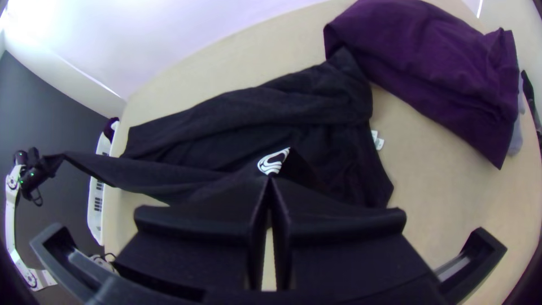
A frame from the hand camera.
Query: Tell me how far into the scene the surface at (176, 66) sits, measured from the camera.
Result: 54.1 centimeters.
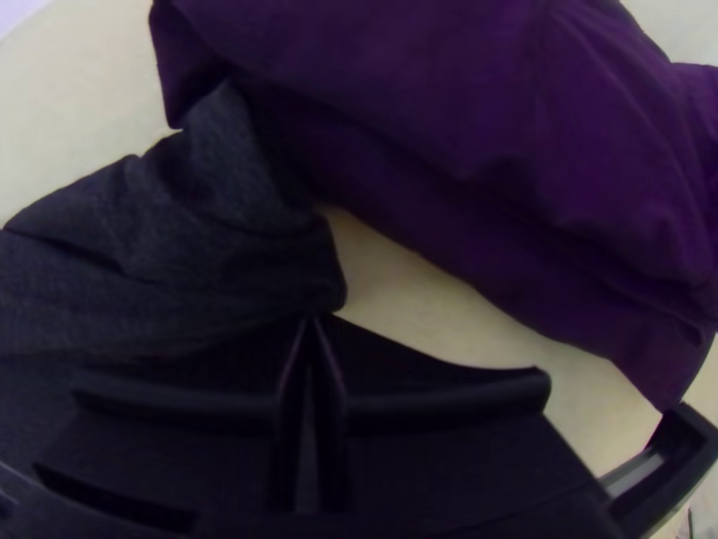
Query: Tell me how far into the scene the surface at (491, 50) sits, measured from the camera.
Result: 9.0 centimeters.
